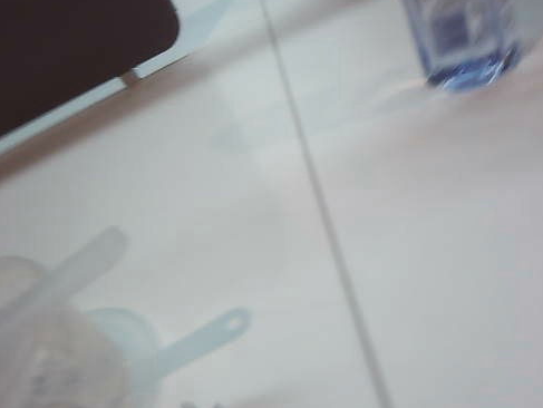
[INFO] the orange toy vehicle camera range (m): not in view
[INFO] camera depth of the blue bottle (m): 0.325
[INFO] the point at [102, 44] camera range (m): 0.635
